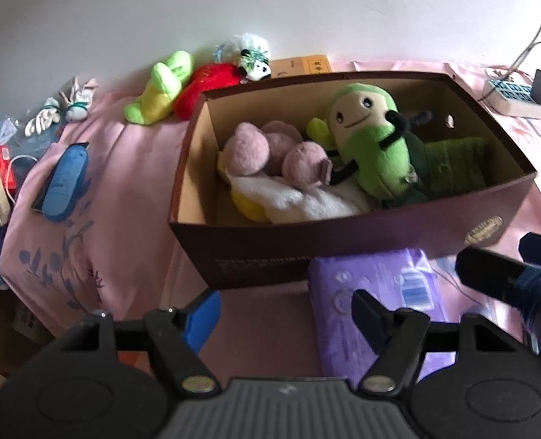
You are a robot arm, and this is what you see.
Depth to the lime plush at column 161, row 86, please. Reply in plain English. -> The lime plush at column 161, row 86 is at a depth of 19.0 inches.
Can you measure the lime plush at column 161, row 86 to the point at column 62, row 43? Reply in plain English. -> Measured in 3D, the distance from the lime plush at column 161, row 86 to the point at column 62, row 43 is 14.9 inches.
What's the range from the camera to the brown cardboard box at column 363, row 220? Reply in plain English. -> The distance between the lens and the brown cardboard box at column 363, row 220 is 7.9 inches.
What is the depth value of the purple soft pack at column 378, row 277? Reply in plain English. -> Measured from the camera, the purple soft pack at column 378, row 277 is 8.5 inches away.
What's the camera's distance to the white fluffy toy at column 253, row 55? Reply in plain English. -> Along the camera's viewing axis, the white fluffy toy at column 253, row 55 is 21.1 inches out.
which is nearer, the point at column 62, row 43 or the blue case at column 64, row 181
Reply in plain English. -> Looking at the point at column 62, row 43 and the blue case at column 64, row 181, the camera sits closer to the blue case at column 64, row 181.
